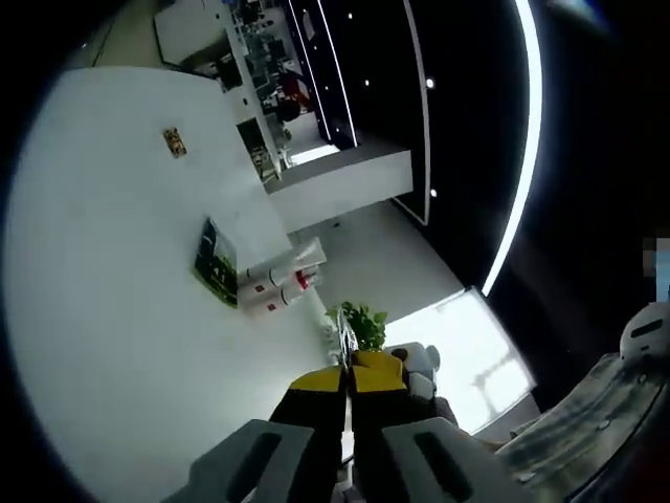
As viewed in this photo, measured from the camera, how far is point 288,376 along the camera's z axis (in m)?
0.463

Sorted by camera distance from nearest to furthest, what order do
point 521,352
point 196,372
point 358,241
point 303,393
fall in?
point 303,393
point 196,372
point 521,352
point 358,241

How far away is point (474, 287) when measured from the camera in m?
2.713

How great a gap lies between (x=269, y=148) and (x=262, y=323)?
7.612ft

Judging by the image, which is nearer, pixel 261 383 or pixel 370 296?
pixel 261 383

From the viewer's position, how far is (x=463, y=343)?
90.13 inches

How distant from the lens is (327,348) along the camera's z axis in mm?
1090

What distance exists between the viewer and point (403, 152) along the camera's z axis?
2720 millimetres

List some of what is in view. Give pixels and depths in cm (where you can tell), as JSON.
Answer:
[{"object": "small brown tag", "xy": [174, 141], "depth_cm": 26.3}, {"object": "white table", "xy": [115, 272]}, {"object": "green plant", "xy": [361, 323], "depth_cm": 114.8}]

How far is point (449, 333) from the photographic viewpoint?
7.866 ft

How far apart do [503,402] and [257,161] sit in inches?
178.23

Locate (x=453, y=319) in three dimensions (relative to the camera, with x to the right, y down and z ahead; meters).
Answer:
(1.374, 0.676, 2.504)

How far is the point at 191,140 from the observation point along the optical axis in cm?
33.3

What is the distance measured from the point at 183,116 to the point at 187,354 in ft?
1.547

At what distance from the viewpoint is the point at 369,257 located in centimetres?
327.6

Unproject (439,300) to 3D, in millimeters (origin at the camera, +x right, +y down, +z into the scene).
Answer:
(1233, 454, 2696)

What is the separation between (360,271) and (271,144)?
213.6 centimetres

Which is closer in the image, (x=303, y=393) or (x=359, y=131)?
(x=303, y=393)
